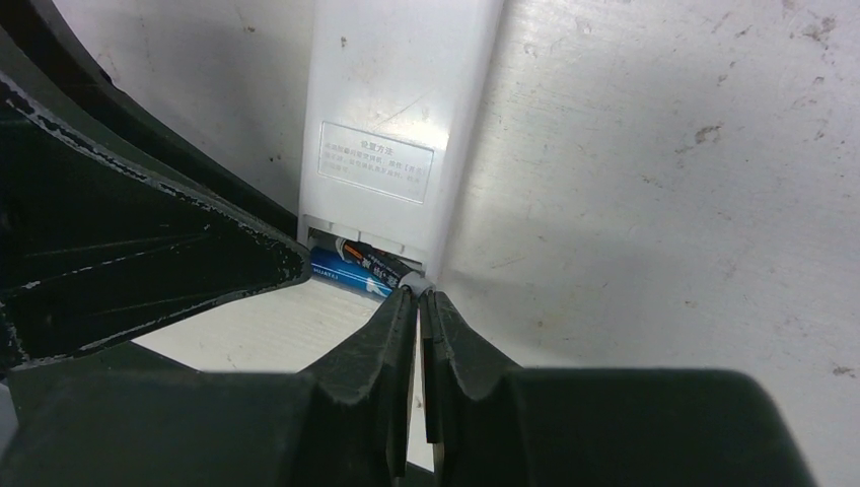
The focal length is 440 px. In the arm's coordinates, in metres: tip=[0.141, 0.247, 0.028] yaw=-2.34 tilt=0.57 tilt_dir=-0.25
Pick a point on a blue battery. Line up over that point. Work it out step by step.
Blue battery: pixel (330, 266)
Where the gripper would land: (420, 292)
Gap right in the picture ≈ -0.036 m
Gap up in the picture ≈ 0.003 m
Picture right, in the arm's axes = (cos(yaw), sin(yaw)) = (cos(-2.34), sin(-2.34)) = (-0.696, -0.718)
Picture up, in the arm's axes = (-sin(yaw), cos(yaw)) = (0.718, -0.696)
Move = gap right × picture right + gap up × picture up = -0.036 × (-0.696, -0.718) + 0.003 × (0.718, -0.696) = (0.027, 0.024) m
New position = tip + move = (0.141, 0.247) + (0.027, 0.024) = (0.168, 0.271) m
Length of the move = √(0.027² + 0.024²) = 0.036 m
Lined up before the move (within 0.02 m)? 0.036 ≥ 0.02, so no
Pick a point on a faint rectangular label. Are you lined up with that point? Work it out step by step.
Faint rectangular label: pixel (365, 159)
Where the gripper would land: (420, 292)
Gap right in the picture ≈ -0.019 m
Gap up in the picture ≈ 0.044 m
Picture right, in the arm's axes = (cos(yaw), sin(yaw)) = (cos(-2.34), sin(-2.34)) = (-0.696, -0.718)
Picture up, in the arm's axes = (-sin(yaw), cos(yaw)) = (0.718, -0.696)
Move = gap right × picture right + gap up × picture up = -0.019 × (-0.696, -0.718) + 0.044 × (0.718, -0.696) = (0.045, -0.017) m
New position = tip + move = (0.141, 0.247) + (0.045, -0.017) = (0.186, 0.230) m
Length of the move = √(0.045² + (-0.017)²) = 0.048 m
Lined up (within 0.02 m)? 0.048 ≥ 0.02, so no
